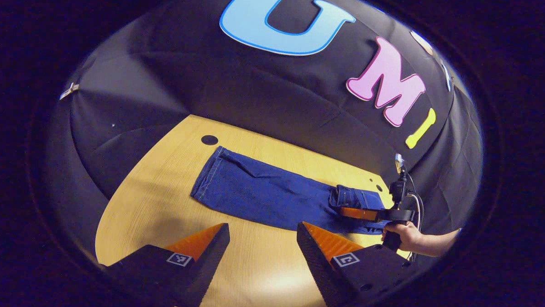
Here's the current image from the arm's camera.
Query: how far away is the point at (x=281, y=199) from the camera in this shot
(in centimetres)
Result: The depth is 34.3 centimetres.
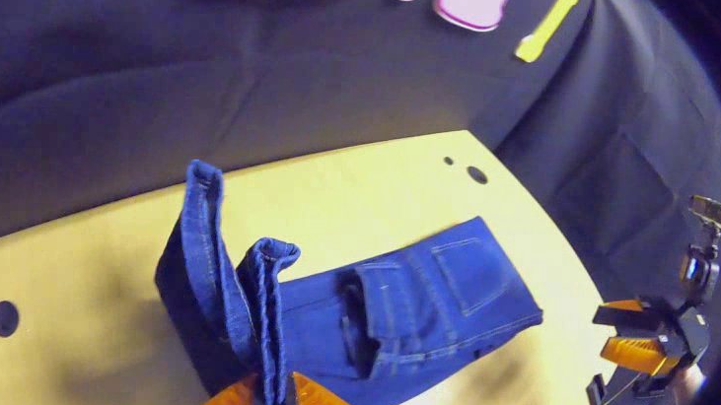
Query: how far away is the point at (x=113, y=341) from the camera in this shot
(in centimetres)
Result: The depth is 20.9 centimetres.
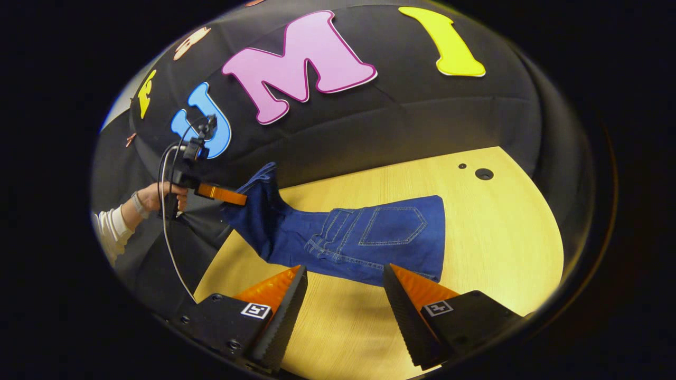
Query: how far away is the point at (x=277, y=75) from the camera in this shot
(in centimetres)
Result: The depth is 31.2 centimetres.
